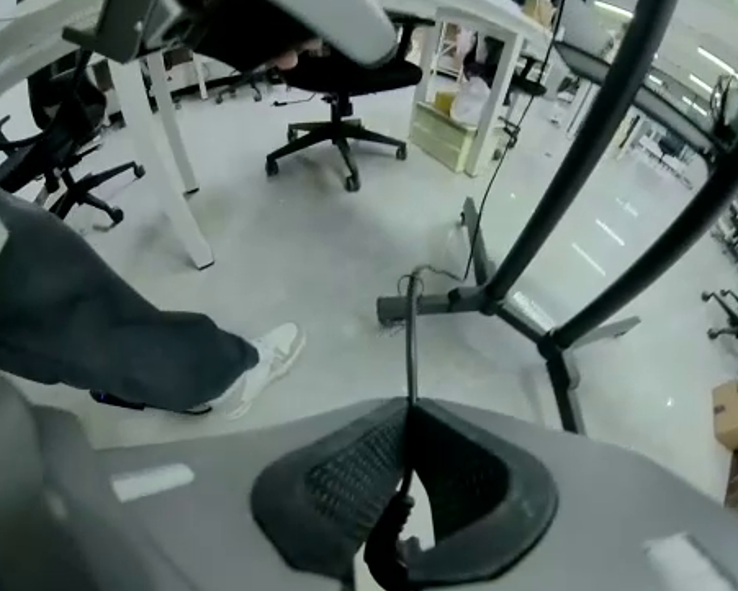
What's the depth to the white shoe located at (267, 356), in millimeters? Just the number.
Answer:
515
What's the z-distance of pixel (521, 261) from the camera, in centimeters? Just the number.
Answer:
41.3
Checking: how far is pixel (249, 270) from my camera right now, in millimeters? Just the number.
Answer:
680
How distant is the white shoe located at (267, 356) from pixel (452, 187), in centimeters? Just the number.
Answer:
97.5
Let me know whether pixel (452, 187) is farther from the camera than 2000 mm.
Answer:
no
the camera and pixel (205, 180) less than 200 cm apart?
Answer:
yes
